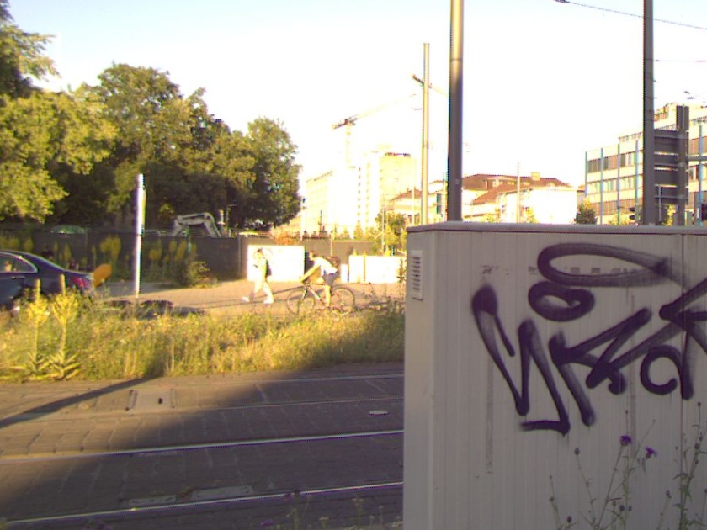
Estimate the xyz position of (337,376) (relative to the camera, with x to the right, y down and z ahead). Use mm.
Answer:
(-130, 1214, 9725)

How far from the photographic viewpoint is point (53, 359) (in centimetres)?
1013

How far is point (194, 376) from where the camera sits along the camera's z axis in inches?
393

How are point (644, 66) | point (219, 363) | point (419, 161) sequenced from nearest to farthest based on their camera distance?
point (219, 363) → point (644, 66) → point (419, 161)

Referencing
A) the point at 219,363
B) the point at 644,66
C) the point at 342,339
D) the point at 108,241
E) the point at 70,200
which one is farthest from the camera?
the point at 70,200

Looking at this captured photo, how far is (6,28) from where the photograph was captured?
56.9 m

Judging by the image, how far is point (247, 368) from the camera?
34.5 ft

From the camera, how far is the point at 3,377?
32.6 ft

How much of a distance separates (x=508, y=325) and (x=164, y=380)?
7812 mm

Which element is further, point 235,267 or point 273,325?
point 235,267

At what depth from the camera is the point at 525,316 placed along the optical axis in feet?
7.68

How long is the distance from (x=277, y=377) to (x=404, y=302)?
24.8 feet

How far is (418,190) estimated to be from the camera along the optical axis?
37241 mm

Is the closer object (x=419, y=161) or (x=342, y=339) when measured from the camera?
(x=342, y=339)

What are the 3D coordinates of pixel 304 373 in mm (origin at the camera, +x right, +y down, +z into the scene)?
(-519, 1221, 10053)

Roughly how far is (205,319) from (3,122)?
192 feet

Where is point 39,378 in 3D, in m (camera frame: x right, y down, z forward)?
(-3.30, 1.17, 9.97)

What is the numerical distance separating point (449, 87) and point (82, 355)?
6731mm

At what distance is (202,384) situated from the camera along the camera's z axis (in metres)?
9.39

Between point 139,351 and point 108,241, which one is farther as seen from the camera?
point 108,241

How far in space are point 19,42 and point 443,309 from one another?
6198cm

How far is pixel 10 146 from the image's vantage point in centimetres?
5799

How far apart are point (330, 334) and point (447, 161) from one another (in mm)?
3257
